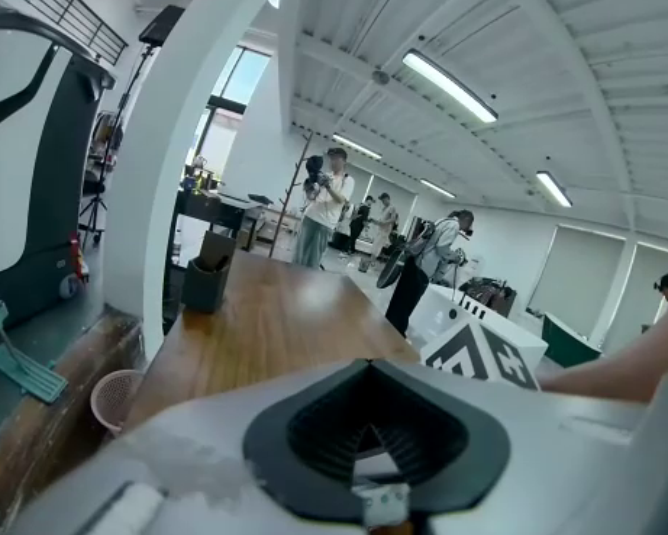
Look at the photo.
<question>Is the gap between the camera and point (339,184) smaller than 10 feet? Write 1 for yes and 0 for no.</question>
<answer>1</answer>
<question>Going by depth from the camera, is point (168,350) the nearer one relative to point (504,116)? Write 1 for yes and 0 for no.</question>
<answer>1</answer>
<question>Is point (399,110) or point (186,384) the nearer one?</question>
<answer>Point (186,384) is closer to the camera.</answer>
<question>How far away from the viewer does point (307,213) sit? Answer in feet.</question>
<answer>Close to 7.8 feet.</answer>
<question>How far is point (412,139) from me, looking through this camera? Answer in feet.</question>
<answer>11.5 feet or so.</answer>
